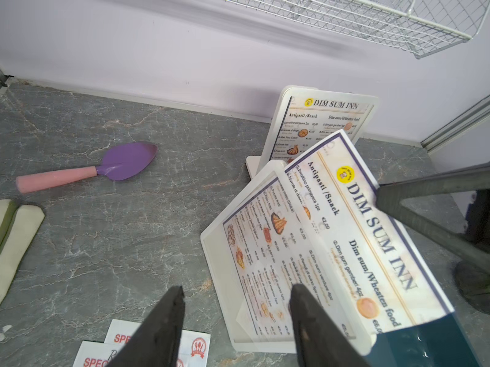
(1) To center the gripper on the Dim Sum menu located at 366,228, go left or right?
Solution: right
(2) how far till the fingertips are even with the Dim Sum menu located at 366,228
Solution: approximately 0.062 metres
